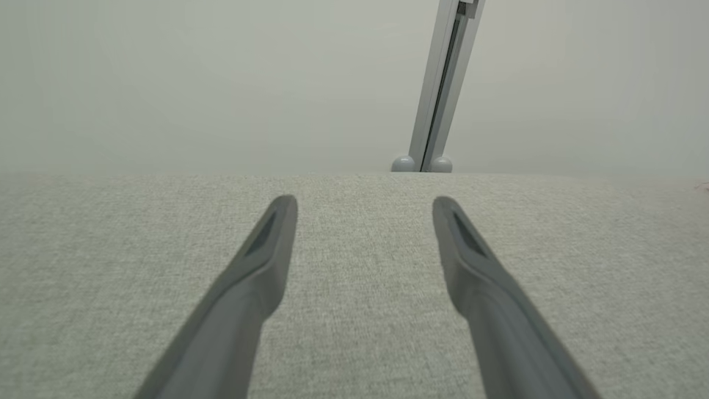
| 3D dist pixel (208, 322) to pixel (101, 61) (cm) | 55.0 |
| pixel (619, 105) depth (cm) | 61.9 |
| metal post in view | true |
